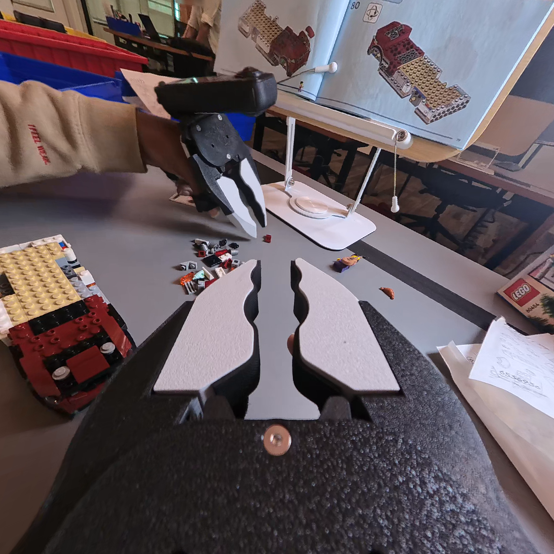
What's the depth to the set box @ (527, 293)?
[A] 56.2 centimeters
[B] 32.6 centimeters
[B] 32.6 centimeters
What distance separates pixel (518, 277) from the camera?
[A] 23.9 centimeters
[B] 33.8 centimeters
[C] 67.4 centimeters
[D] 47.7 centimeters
[B] 33.8 centimeters
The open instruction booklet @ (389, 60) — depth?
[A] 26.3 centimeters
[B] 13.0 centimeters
[A] 26.3 centimeters
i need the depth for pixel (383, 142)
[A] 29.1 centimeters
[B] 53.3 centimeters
[A] 29.1 centimeters
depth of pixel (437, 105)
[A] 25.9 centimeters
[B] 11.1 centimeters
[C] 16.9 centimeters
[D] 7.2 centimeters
[A] 25.9 centimeters
